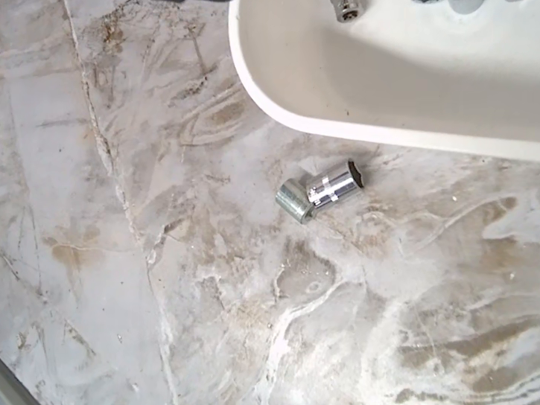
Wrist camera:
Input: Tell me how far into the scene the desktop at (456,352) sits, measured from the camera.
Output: 22.7 cm.
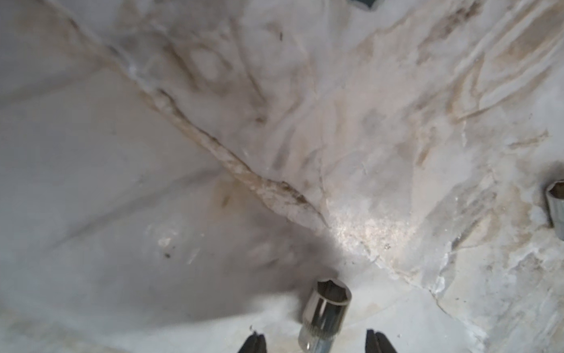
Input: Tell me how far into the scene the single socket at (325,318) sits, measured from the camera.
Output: 9.4 cm.
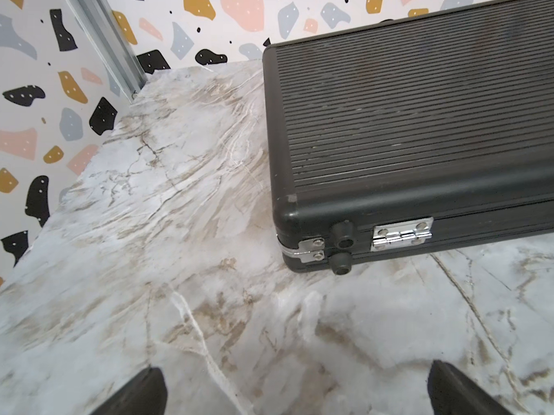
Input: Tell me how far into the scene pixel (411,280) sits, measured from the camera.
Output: 16.8 cm.
